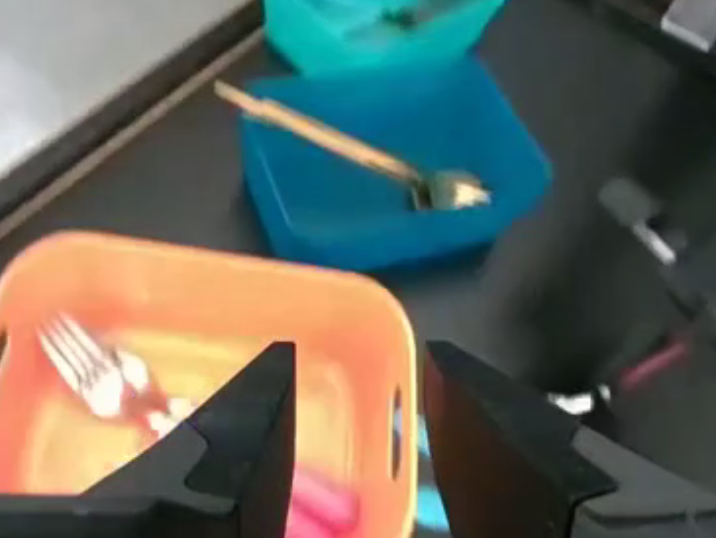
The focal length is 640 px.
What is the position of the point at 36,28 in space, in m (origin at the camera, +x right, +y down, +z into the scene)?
(-0.846, -0.632, 1.578)

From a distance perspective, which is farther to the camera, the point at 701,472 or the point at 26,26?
the point at 26,26

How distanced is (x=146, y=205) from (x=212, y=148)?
0.07 m

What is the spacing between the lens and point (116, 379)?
338mm

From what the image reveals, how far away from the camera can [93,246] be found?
1.026ft

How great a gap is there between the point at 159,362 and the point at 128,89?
0.698 ft

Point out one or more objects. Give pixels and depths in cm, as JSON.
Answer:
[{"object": "pink-handled fork", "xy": [114, 370], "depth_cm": 34.1}]

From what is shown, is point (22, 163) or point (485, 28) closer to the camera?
point (22, 163)

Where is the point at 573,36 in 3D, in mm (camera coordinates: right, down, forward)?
(204, -222, 621)

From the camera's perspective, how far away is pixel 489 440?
0.08m

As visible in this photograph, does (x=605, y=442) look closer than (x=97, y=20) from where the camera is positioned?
Yes

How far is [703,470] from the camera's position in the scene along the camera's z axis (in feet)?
1.36

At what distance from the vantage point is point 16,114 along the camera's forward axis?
56.29 inches

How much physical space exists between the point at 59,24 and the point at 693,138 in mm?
1585

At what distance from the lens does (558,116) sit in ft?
1.83

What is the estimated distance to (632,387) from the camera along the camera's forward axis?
0.43 m

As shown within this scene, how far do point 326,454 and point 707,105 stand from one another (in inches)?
19.25

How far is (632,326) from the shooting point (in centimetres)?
45.9
